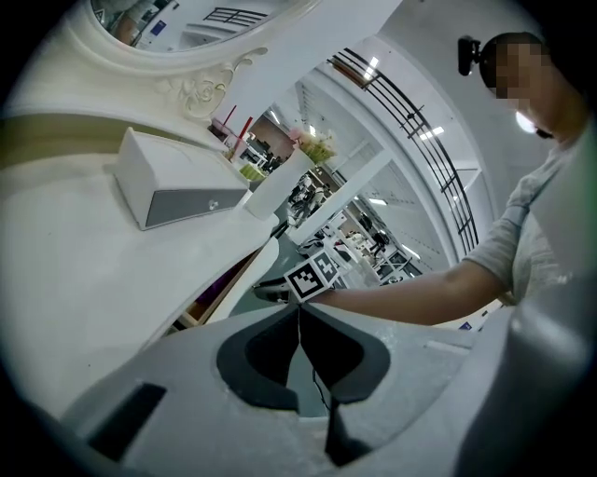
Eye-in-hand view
Along the camera's viewing axis, point column 213, row 189 is 21.7 centimetres out.
The range from the camera to point column 192, row 202 is 19.2 centimetres.
The estimated depth of point column 260, row 149 from the camera is 479.1 centimetres.
Seen from the camera, point column 325, row 270 lies at a depth of 25.6 centimetres.
In this image, the depth of point column 256, row 171 is roughly 264.5 centimetres.
Point column 211, row 263 is at a depth of 20.1 centimetres.
From where the picture was taken, point column 277, row 269 is about 173.8 centimetres away.
Point column 213, row 189 and point column 325, row 270 sit about 24.9 centimetres from each other.
